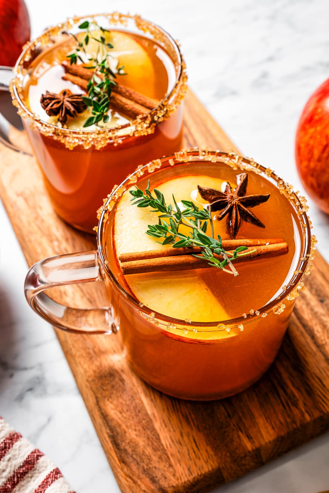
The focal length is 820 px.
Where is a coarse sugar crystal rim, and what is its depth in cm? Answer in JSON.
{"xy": [236, 165], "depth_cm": 34.8}
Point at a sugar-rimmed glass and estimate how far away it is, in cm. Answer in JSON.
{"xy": [169, 335], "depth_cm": 31.2}
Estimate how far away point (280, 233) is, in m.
0.330
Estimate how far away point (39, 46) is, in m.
0.402
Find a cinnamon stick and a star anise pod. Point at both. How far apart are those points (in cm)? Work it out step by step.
Cinnamon stick: at (198, 261), depth ≈ 31.6 cm
Star anise pod: at (234, 204), depth ≈ 32.8 cm
Offset across the image ≈ 2.7 cm
Depth offset = 32.8 - 31.6 = 1.2 cm
Straight-line distance = √(offset across the image² + depth offset²) = √(2.7² + 1.2²) = 3.0 cm
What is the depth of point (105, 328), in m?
0.372
